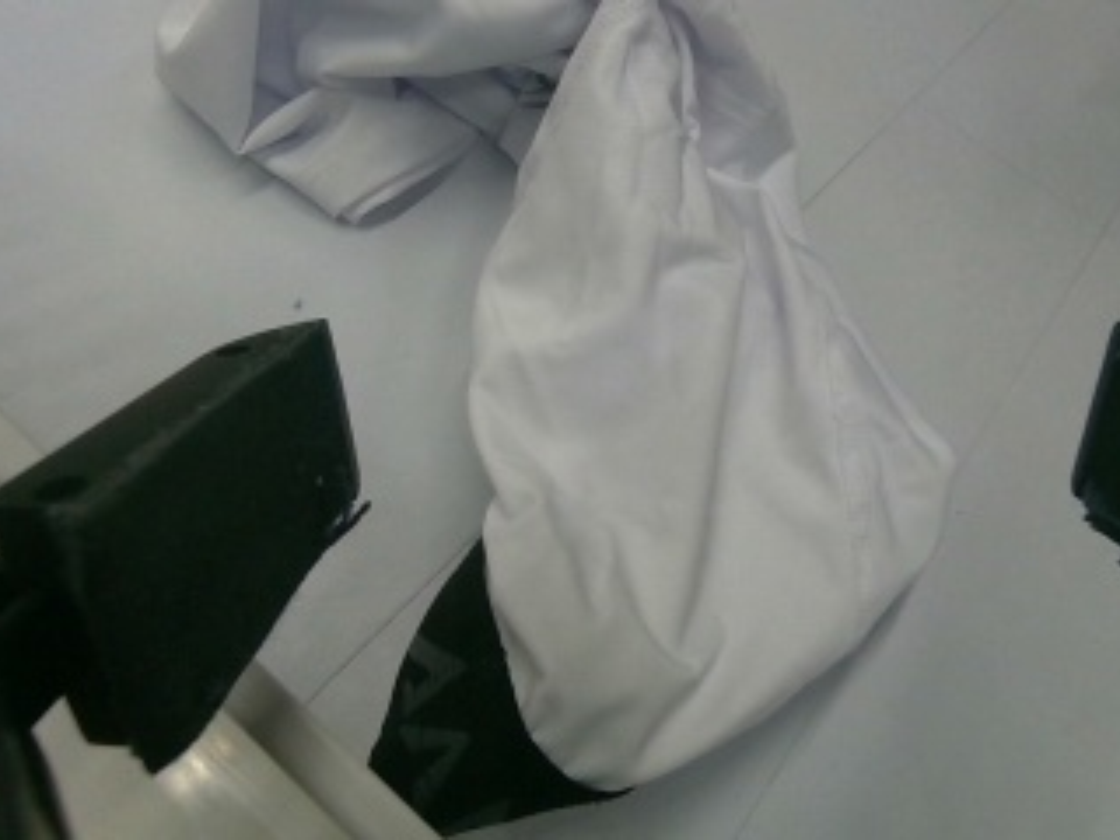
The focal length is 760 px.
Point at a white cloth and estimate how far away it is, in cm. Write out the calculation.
Position in the image: (715, 460)
Opposite edges: (530, 152), (787, 693)
Span in the image = sqrt((787 - 530)^2 + (693 - 152)^2) = 599 px
Real span: about 14.1 cm
Depth = focal length * real span / span in the image = 760 * 14.1 / 599 = 17.9 cm
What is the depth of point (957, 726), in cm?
19.4
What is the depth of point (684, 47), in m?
0.223
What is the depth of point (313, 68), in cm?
21.2
